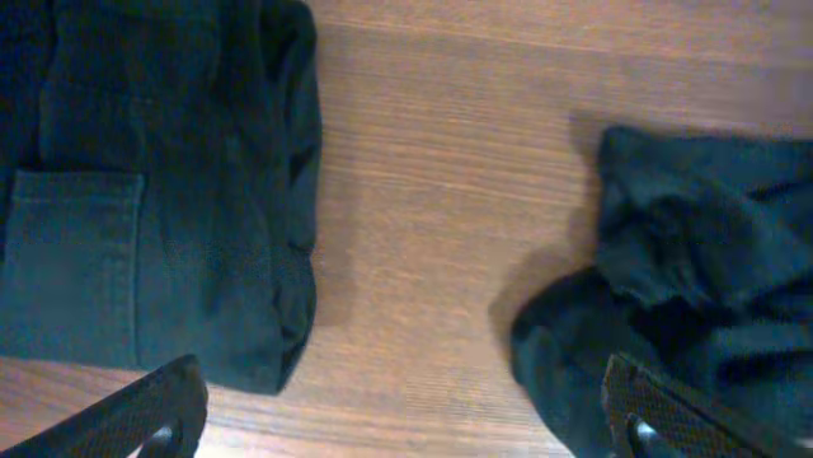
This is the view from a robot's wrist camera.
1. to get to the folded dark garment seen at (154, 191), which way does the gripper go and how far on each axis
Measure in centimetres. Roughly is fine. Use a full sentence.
Expressed in the hand's own frame, the displacement to the folded dark garment seen at (154, 191) is 11 cm left, 1 cm up and 10 cm forward.
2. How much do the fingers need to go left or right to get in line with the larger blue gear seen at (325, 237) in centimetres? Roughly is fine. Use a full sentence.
I can't find the larger blue gear in this picture.
